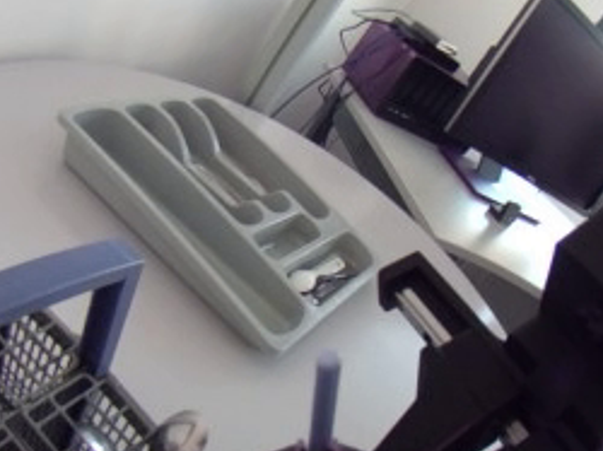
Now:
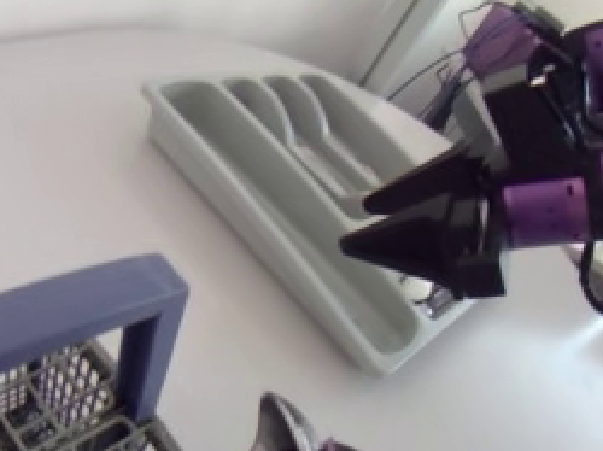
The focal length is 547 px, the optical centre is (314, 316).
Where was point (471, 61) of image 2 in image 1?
[351, 75]
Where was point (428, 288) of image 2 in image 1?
[312, 280]
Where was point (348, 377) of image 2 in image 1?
[247, 357]
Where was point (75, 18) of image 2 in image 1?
out of view
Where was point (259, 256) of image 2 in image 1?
[165, 260]
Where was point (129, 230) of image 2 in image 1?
[53, 242]
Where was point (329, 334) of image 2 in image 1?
[229, 322]
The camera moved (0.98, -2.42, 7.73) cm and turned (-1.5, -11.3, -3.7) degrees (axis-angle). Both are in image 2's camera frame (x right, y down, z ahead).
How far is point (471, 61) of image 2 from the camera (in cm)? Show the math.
Match in image 1: (351, 75)
Lens distortion: too large to triangulate
Depth by eye: about 122.9 cm
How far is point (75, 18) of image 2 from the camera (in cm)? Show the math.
Match in image 1: out of view, so can't triangulate
Depth by eye: about 59.8 cm
